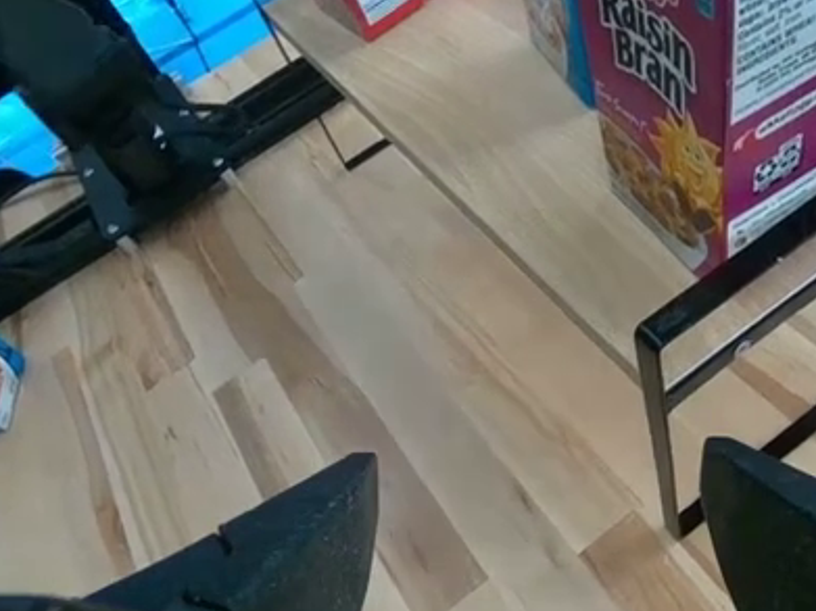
Is it the red cereal box near column 362, row 9 or the Raisin Bran box near column 718, row 49 that's closer to the gripper fingers? Reply in plain English.
Pretty sure it's the Raisin Bran box.

